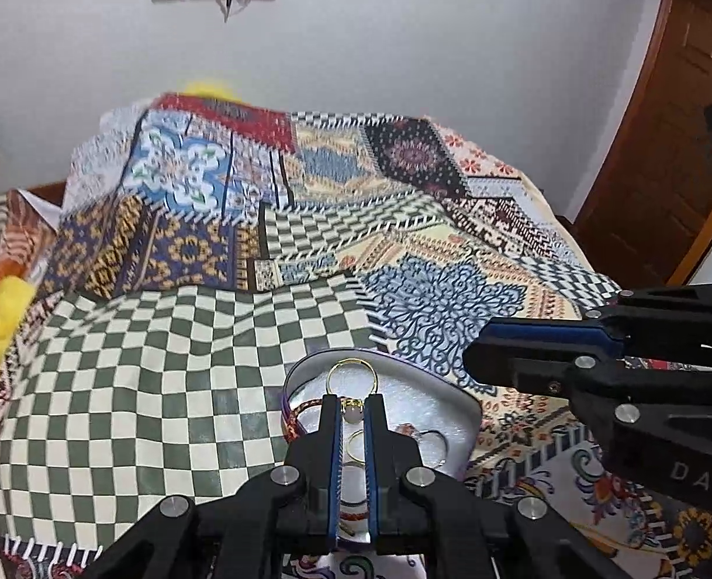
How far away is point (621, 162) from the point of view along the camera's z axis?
1535 mm

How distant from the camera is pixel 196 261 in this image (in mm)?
299

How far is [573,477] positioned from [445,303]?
152mm

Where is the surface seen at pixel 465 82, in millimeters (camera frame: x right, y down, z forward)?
(454, -878, 1285)

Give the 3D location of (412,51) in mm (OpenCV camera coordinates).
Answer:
(213, -915, 1143)

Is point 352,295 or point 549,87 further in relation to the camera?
point 549,87

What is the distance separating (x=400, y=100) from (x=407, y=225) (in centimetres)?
116.5

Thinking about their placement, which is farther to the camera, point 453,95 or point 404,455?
point 453,95

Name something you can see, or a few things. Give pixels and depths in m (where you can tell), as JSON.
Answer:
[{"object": "round grey jewelry box", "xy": [447, 398], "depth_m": 0.178}, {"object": "wooden door", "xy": [693, 113]}, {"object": "patchwork bedspread", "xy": [412, 265], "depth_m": 0.296}, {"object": "gold ring earring", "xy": [351, 375]}]

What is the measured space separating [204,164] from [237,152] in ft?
0.207

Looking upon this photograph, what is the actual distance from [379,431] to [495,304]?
19.7 cm

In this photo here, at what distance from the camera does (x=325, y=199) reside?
1.483 ft

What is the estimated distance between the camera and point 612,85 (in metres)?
1.393

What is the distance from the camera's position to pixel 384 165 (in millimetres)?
611

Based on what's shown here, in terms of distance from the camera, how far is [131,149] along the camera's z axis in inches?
13.63

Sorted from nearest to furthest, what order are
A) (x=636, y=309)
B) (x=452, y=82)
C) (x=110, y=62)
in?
(x=636, y=309), (x=110, y=62), (x=452, y=82)

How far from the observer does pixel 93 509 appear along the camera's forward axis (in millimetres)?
117

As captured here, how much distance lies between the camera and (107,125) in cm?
38.4
